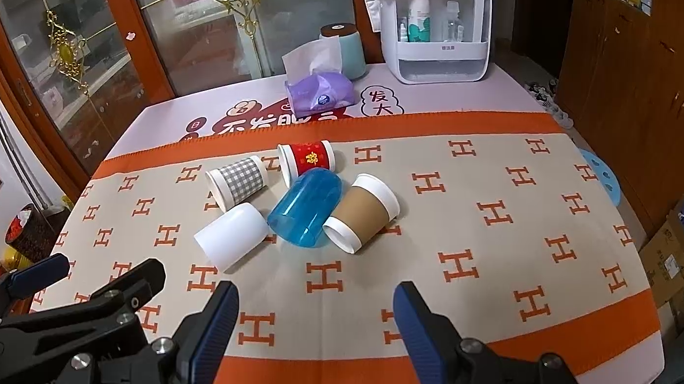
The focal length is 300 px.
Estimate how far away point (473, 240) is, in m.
0.363
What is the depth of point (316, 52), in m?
0.553
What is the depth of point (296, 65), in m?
0.554
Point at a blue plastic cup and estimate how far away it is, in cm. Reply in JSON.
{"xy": [302, 212], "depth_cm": 36.9}
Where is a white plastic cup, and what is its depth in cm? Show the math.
Location: (239, 229)
Opposite edges: (206, 255), (260, 214)
Apparent span = sqrt((260 - 206)^2 + (255 - 214)^2) = 68 px
Physical span: about 9.0 cm
Distance = focal length * physical span / apparent span = 300 * 9.0 / 68 = 39.7 cm
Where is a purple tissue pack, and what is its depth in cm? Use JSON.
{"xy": [318, 92], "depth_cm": 58.6}
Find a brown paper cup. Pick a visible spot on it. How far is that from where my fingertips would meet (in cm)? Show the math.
Where the fingertips would meet: pixel (318, 290), depth: about 12.9 cm
Brown paper cup: pixel (367, 207), depth: about 35.7 cm
Forward = object depth - fingertip depth = 35.7 - 12.9 = 22.8 cm
Right of the fingertips: about 6.2 cm
Down from the fingertips: about -3.7 cm
Distance = sqrt(forward^2 + right^2 + down^2) = sqrt(22.8^2 + 6.2^2 + (-3.7)^2) = 23.9 cm
